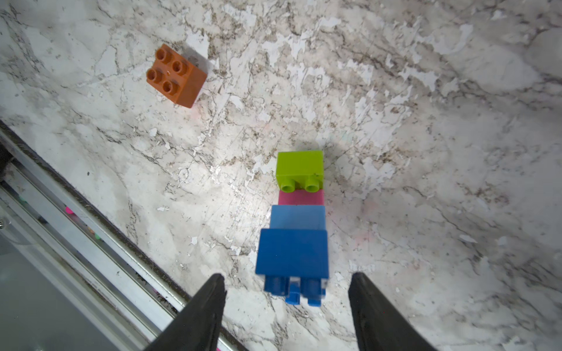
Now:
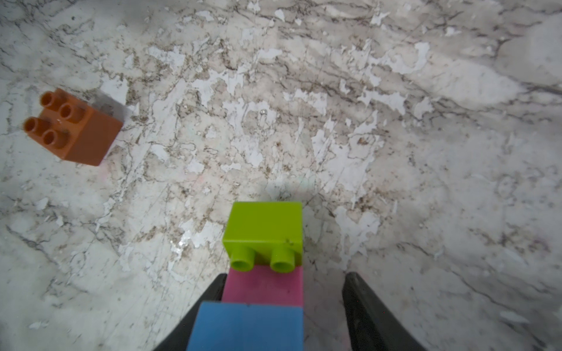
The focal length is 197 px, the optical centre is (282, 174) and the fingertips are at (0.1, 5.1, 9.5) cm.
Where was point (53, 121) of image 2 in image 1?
[164, 72]
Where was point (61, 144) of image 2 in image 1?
[173, 92]
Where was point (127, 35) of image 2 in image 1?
out of view
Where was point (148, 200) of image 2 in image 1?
[229, 137]
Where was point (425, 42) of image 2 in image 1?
[470, 24]
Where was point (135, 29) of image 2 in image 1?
out of view
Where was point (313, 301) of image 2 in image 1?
[339, 215]
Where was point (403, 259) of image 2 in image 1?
[405, 197]
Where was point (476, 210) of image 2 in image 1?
[467, 171]
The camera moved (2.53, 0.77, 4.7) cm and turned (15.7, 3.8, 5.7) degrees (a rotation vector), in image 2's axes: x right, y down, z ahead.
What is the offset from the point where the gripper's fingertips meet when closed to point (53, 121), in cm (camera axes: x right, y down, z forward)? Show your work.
Match in image 1: (164, 72)
Lens distortion: small
Without the rotation = (164, 72) rotated by (-15.7, -3.8, -5.7) degrees = (150, 142)
Disparity in x = 150 - 53 = 97 px
Pixels from centre = 150 - 282 = -132 px
Depth = (focal length * move right - pixels from centre * move ahead) / disparity = (197 * 2.53 - (-132) * 4.7) / 97 = (498.41 - (-620.4)) / 97 = 1118.81 / 97 = 11.5 cm
Right of the camera: about -13.4 cm
Down from the camera: about -2.9 cm
From the fingertips = (right, down, depth) - fingertips = (-13.4, -2.9, 11.5) - (0.1, 5.1, 9.5) = (-13.5, -8.0, 2.0) cm
Between the fingers? no
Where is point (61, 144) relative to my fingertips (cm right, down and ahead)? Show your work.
Match in image 1: (173, 92)
Lens distortion: small
Without the rotation = (173, 92) rotated by (-15.7, -3.8, -5.7) degrees = (158, 159)
Disparity in x = 158 - 61 = 97 px
Pixels from centre = 158 - 282 = -124 px
Depth = (focal length * move right - pixels from centre * move ahead) / disparity = (197 * 2.53 - (-124) * 4.7) / 97 = (498.41 - (-582.8)) / 97 = 1081.21 / 97 = 11.1 cm
Right of the camera = (x - centre x) * depth / focal length = (61 - 282) * 11.1 / 197 = -12.5 cm
Down from the camera = (y - centre y) * depth / focal length = (144 - 174) * 11.1 / 197 = -1.7 cm
From the fingertips = (right, down, depth) - fingertips = (-12.5, -1.7, 11.1) - (0.1, 5.1, 9.5) = (-12.6, -6.8, 1.6) cm
Between the fingers? no
